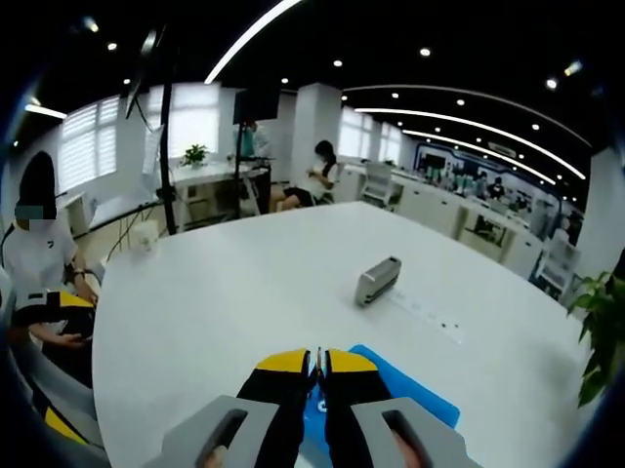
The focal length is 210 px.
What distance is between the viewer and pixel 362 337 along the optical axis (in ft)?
1.006

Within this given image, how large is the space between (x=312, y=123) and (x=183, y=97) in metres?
2.703

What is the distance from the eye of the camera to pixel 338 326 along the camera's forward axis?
1.074 feet

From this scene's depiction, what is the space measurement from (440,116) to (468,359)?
5.071m

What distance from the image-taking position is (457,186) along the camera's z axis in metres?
4.196

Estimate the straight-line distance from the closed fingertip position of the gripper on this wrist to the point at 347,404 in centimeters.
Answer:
7.0

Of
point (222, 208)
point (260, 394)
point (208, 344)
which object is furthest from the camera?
point (222, 208)

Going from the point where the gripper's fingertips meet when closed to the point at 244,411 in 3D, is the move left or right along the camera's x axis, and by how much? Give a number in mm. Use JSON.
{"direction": "left", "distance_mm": 26}

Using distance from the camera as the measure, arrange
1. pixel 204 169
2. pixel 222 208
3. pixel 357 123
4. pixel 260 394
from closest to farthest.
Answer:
pixel 260 394
pixel 204 169
pixel 222 208
pixel 357 123

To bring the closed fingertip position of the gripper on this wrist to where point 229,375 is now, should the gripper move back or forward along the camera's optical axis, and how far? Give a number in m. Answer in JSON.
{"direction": "forward", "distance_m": 0.096}

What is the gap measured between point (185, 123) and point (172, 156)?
2.301ft

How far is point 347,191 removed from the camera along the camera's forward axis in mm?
3105

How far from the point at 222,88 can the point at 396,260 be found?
4639 millimetres

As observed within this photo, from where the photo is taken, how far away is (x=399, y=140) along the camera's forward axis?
5.591 metres

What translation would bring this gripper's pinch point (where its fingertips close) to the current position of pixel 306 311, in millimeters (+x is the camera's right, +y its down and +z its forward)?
(-19, 45, 226)

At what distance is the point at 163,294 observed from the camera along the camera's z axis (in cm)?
32.6

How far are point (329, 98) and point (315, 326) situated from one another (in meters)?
4.429

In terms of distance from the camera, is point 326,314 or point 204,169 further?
point 204,169

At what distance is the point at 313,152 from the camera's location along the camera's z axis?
3.767 metres

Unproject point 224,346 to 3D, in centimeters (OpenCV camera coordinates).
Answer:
(-13.5, 14.3, 26.2)

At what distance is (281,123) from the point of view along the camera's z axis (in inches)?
161.12

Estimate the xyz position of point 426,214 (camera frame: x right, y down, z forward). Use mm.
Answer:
(1394, -448, 2292)

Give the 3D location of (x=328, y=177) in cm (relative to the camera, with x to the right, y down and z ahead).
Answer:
(15.4, -81.6, 221.0)

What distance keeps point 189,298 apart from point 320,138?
13.693ft

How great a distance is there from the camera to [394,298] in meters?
0.398

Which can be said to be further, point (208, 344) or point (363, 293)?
point (363, 293)

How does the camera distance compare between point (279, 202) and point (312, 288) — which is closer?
point (312, 288)
